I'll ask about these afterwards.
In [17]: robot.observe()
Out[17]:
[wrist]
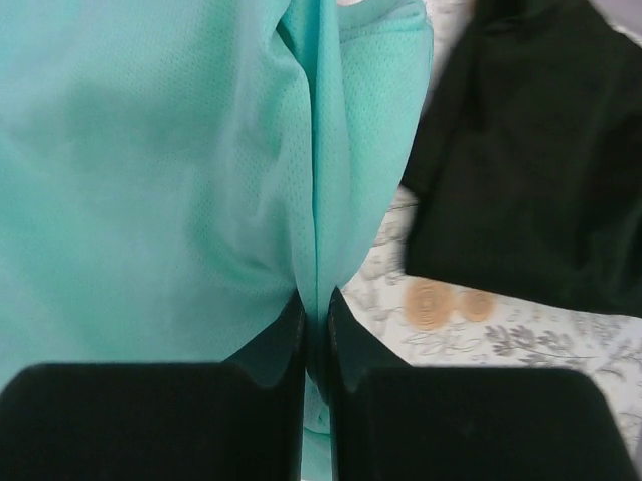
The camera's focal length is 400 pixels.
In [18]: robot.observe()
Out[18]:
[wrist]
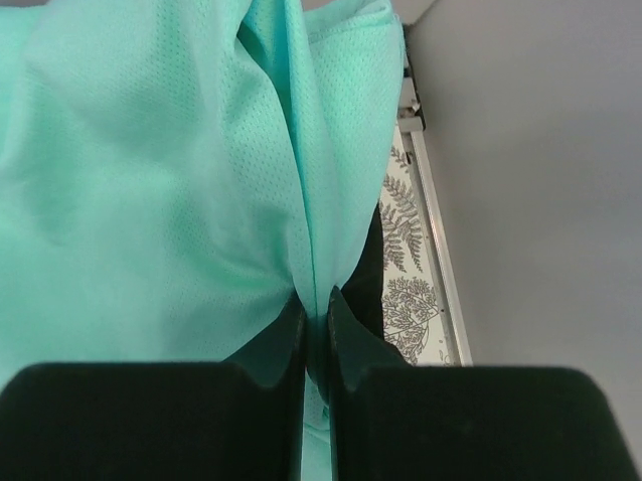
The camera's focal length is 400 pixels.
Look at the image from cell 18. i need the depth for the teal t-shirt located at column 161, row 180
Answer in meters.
0.15 metres
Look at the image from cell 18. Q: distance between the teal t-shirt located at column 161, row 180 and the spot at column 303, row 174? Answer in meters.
0.06 metres
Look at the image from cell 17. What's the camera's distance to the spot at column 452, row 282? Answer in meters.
0.26 metres
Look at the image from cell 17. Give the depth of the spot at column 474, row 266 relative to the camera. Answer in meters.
0.25 metres
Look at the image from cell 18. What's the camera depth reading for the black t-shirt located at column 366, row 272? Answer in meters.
0.21 metres
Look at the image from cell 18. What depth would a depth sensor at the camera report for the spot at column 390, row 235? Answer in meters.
0.26 metres
